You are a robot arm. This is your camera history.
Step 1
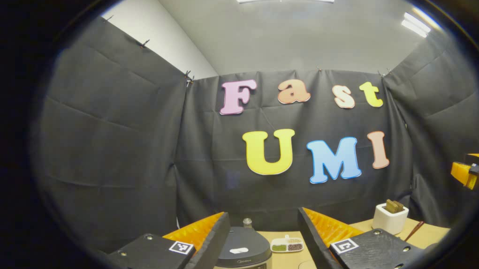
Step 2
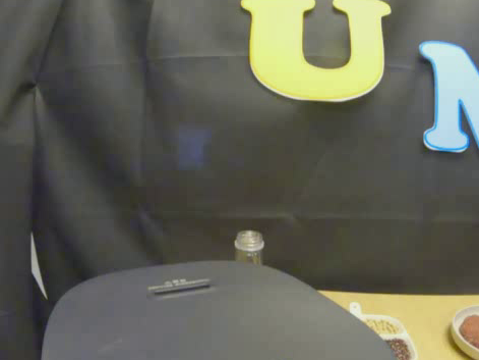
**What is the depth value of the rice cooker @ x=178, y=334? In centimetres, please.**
The distance from the camera to the rice cooker @ x=178, y=334 comes out to 18.3 centimeters.

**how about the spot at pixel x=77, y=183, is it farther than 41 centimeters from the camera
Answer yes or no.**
Yes.

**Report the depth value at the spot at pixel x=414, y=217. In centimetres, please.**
The estimated depth of the spot at pixel x=414, y=217 from the camera is 67.4 centimeters.

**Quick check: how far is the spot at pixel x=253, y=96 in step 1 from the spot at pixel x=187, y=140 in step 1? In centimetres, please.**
The spot at pixel x=253, y=96 in step 1 and the spot at pixel x=187, y=140 in step 1 are 67.6 centimeters apart.

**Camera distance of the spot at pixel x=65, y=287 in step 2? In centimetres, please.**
The spot at pixel x=65, y=287 in step 2 has a depth from the camera of 82.2 centimeters.

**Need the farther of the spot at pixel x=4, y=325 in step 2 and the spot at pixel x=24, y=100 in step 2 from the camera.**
Of the pair the spot at pixel x=4, y=325 in step 2 and the spot at pixel x=24, y=100 in step 2, the one farther out is the spot at pixel x=24, y=100 in step 2.

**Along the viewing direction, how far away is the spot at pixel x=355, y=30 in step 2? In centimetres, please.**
The depth of the spot at pixel x=355, y=30 in step 2 is 65.6 centimeters.

